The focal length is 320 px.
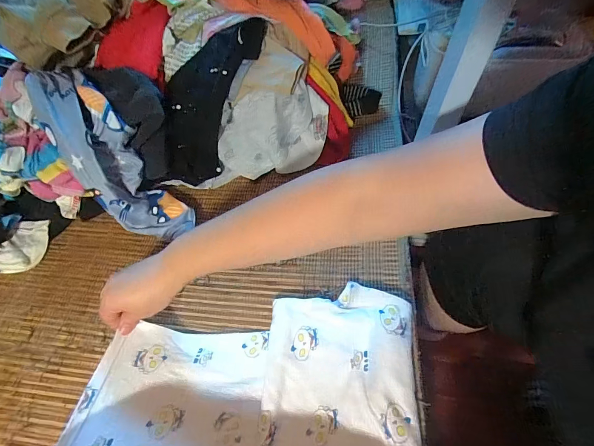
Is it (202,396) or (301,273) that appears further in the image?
(301,273)

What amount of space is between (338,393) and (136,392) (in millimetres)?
216

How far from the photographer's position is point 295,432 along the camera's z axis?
1.117ft

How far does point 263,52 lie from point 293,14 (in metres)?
0.07

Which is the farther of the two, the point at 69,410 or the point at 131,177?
the point at 131,177

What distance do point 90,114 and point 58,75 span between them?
84mm

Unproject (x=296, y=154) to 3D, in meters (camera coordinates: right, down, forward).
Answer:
(-0.002, -0.110, 0.514)

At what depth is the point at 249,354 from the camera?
391 mm

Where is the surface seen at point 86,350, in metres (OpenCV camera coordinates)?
(-0.266, 0.160, 0.398)

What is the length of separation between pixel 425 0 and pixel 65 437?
933 mm

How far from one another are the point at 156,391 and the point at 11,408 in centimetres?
18.0

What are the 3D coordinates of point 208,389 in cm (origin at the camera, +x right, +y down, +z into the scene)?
(-10.2, 18.7, 36.7)

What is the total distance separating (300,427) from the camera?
0.34 meters

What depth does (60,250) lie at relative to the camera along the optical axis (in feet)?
1.56

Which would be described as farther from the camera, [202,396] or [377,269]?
[377,269]

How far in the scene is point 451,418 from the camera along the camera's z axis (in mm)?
644

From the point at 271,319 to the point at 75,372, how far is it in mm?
246

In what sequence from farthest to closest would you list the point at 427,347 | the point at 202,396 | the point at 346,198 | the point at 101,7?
the point at 427,347
the point at 101,7
the point at 202,396
the point at 346,198

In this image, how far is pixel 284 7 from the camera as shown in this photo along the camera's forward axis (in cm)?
45.5

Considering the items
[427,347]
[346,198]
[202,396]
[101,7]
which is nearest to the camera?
[346,198]

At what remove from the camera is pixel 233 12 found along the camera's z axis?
1.552ft

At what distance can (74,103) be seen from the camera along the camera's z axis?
41.4 centimetres

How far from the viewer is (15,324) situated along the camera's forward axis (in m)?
0.41
